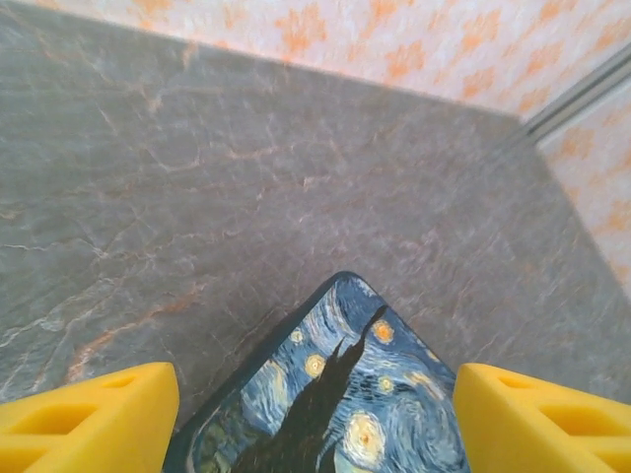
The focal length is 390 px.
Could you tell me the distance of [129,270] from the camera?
23.8cm

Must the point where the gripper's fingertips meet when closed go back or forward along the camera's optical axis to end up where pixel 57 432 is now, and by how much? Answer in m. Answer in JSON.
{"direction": "back", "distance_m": 0.022}

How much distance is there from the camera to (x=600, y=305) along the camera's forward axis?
1.598 feet

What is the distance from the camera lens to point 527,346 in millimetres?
382

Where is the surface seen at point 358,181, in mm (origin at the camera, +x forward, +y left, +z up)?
(377, -46, 54)

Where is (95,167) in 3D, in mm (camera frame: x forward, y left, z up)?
(258, 144, 47)

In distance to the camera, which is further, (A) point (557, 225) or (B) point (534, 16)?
(A) point (557, 225)

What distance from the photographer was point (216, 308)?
0.827 feet

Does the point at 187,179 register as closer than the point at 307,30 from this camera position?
Yes

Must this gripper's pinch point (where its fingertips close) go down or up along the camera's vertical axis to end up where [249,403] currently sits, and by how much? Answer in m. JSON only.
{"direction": "down", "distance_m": 0.035}

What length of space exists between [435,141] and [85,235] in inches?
15.79

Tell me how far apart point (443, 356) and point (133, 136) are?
300mm

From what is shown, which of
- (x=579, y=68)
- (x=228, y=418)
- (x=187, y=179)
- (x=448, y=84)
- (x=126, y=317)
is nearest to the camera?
(x=228, y=418)

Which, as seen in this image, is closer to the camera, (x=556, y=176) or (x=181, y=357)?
(x=181, y=357)

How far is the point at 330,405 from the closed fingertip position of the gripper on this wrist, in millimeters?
95

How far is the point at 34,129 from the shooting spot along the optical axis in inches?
9.84

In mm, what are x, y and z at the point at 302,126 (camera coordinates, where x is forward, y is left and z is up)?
(376, 8, 108)

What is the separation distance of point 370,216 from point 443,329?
0.120m

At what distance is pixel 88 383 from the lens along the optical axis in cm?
7.8

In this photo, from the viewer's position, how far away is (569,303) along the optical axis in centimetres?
45.6

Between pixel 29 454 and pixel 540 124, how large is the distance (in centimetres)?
77.5

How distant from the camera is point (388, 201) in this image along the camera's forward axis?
0.385 metres

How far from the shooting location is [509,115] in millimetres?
635

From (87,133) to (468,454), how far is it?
28.8 centimetres

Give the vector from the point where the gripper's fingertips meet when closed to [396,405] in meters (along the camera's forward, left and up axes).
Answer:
(0.100, -0.042, -0.050)

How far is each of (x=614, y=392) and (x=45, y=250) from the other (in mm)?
542

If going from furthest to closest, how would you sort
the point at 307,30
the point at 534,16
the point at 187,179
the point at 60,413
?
the point at 534,16, the point at 307,30, the point at 187,179, the point at 60,413
